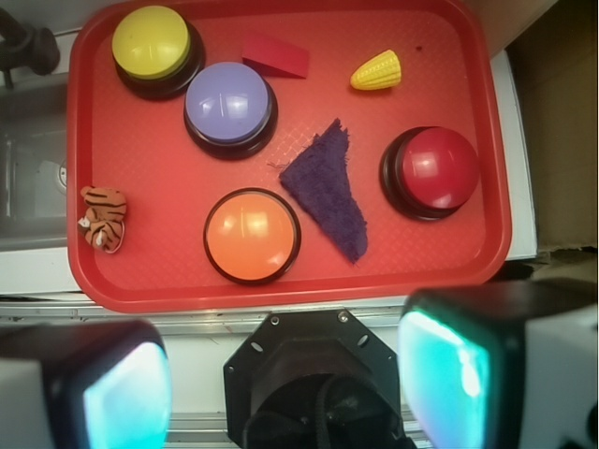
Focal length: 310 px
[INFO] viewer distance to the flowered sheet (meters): Flowered sheet not found
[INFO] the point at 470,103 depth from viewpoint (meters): 0.30
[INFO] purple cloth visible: Yes
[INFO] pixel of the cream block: No cream block in this image
